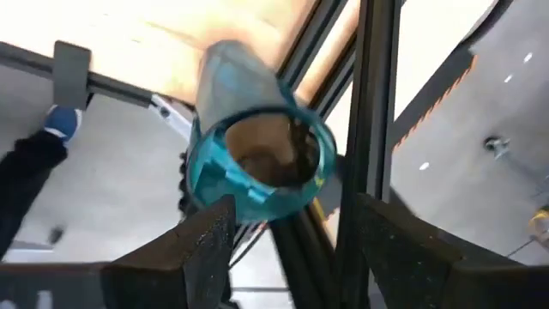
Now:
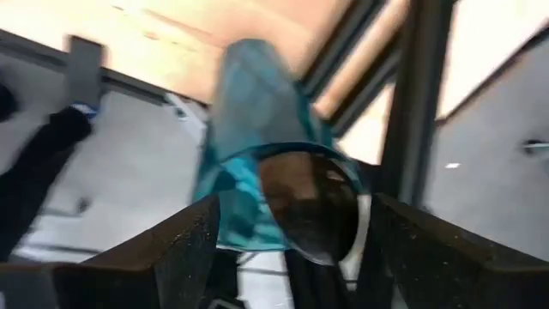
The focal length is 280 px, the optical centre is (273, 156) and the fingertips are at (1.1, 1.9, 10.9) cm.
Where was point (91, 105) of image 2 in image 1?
[79, 108]
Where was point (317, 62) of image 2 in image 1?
[290, 59]
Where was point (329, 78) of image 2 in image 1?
[302, 73]
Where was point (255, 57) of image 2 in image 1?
[234, 52]
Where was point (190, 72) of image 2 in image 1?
[173, 73]
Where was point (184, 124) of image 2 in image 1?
[169, 122]
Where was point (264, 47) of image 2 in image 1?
[242, 45]
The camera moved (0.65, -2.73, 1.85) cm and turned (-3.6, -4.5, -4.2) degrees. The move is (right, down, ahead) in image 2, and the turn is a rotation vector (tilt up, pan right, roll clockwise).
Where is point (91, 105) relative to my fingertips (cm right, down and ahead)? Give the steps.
Match in image 1: (79, 108)
Lens distortion: small
Without the rotation = (79, 108) rotated by (3.6, 4.5, 4.2) degrees = (112, 80)
Parallax in y = 80 - 105 = -25 px
Pixels from centre = 80 - 156 = -76 px
Depth = (focal length · move down - pixels from centre · move ahead) / parallax = (280 · (-2.73) - (-76) · 1.85) / (-25) = (-764.4 - (-140.6)) / (-25) = -623.8 / (-25) = 25.0 cm
Right of the camera ≈ -16.5 cm
Down from the camera ≈ -4.7 cm
Offset = (right, down, depth) - fingertips = (-16.5, -4.7, 25.0) - (1.1, 1.9, 10.9) = (-17.6, -6.6, 14.1) cm
Between the fingers? no
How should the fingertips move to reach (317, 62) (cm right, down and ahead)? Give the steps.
Match in image 1: (290, 59)
Lens distortion: small
Without the rotation = (290, 59) rotated by (3.6, 4.5, 4.2) degrees = (321, 40)
Parallax in y = 40 - 62 = -22 px
Pixels from centre = 40 - 156 = -116 px
Depth = (focal length · move down - pixels from centre · move ahead) / parallax = (280 · (-2.73) - (-116) · 1.85) / (-22) = (-764.4 - (-214.6)) / (-22) = -549.8 / (-22) = 25.0 cm
Right of the camera = (x - centre x) · depth / focal length = (317 - 273) · 25.0 / 280 = 3.9 cm
Down from the camera = (y - centre y) · depth / focal length = (62 - 156) · 25.0 / 280 = -8.4 cm
Offset = (right, down, depth) - fingertips = (3.9, -8.4, 25.0) - (1.1, 1.9, 10.9) = (2.8, -10.3, 14.1) cm
Between the fingers? no
